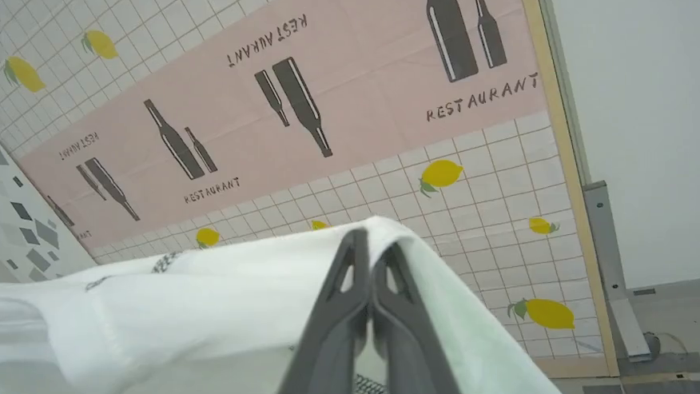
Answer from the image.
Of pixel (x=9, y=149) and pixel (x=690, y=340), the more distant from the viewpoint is pixel (x=9, y=149).
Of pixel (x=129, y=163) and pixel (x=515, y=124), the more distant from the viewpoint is pixel (x=129, y=163).
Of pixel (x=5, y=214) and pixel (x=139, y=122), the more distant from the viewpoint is pixel (x=5, y=214).
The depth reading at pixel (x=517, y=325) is 81cm.
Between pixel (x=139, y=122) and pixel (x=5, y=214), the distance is 75cm.
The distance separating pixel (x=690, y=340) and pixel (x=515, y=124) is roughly 63cm.
